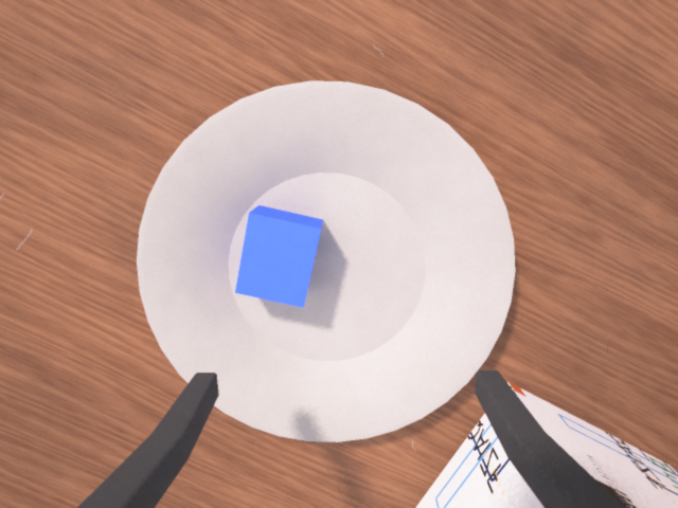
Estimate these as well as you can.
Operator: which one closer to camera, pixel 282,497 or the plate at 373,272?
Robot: plate at 373,272
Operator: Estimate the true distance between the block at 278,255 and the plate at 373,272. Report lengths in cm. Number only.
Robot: 4.6
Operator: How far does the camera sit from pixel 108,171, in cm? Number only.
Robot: 18.3
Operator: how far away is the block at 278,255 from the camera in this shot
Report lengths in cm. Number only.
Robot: 16.7
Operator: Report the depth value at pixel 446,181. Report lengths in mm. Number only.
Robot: 170
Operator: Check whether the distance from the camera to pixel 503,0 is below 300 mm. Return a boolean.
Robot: True
